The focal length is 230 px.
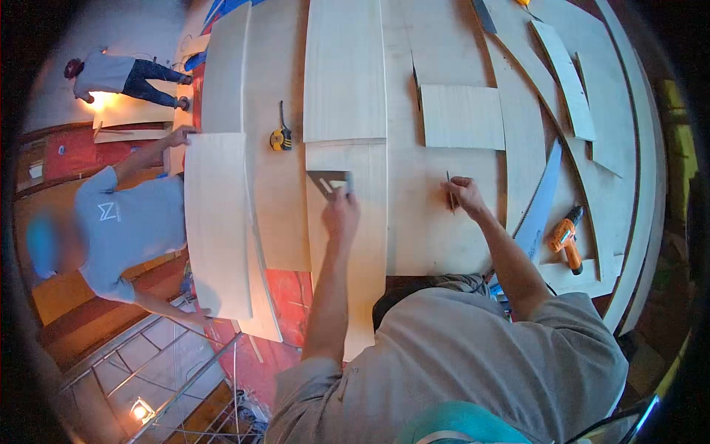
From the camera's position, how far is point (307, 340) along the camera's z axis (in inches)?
17.11

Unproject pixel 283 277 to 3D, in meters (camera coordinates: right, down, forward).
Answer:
(-0.621, 0.411, 1.844)

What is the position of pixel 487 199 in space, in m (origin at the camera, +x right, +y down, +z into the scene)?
(0.386, -0.089, 0.591)

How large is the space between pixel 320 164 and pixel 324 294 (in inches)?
15.15

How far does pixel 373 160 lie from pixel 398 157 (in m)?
0.075

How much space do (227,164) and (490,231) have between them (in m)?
0.868

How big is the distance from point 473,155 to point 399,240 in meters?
0.341

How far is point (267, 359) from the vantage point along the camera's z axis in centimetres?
216.9

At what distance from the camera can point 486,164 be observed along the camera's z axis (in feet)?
1.850

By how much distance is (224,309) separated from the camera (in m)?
0.811

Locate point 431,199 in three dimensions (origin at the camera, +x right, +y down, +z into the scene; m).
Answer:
(0.216, -0.086, 0.630)

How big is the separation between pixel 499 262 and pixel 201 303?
1.101 metres

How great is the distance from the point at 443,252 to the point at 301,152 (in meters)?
0.540

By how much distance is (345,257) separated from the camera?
540 millimetres

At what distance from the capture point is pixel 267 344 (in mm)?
2098

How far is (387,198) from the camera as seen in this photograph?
66.5cm

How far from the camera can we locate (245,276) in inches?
32.43

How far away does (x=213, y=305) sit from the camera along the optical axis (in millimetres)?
801
